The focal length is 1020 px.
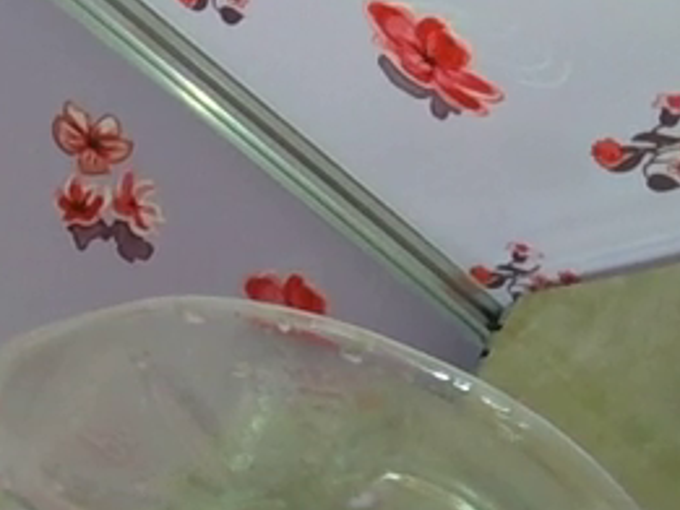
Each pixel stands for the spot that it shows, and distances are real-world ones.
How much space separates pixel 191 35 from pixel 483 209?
0.288m

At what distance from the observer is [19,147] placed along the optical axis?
813mm

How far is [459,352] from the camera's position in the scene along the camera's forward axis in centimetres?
98.9

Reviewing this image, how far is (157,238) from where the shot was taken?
860 millimetres

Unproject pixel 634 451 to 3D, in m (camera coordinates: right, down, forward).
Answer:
(0.191, 0.129, 0.684)

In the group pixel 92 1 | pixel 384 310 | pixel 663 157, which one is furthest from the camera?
pixel 384 310

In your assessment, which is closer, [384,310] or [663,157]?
[663,157]

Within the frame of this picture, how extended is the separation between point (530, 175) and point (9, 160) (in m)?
0.414

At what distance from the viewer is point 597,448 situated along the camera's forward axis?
0.713 m

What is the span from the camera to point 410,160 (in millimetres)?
862

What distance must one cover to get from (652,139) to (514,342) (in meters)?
0.245

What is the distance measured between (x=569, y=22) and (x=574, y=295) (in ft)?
0.907

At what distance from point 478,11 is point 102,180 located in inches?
13.48

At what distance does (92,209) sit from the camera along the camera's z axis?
2.738 feet

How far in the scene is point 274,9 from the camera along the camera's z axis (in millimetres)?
789

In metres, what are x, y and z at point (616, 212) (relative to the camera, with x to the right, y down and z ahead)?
(0.205, -0.032, 0.790)

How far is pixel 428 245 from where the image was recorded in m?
0.957

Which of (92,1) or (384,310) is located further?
(384,310)

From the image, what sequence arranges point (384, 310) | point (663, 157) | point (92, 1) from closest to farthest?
point (663, 157) → point (92, 1) → point (384, 310)

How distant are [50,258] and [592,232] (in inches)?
17.05

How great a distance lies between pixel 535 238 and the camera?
0.869 metres

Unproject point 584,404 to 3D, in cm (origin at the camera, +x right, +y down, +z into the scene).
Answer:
(17.6, 10.9, 75.7)
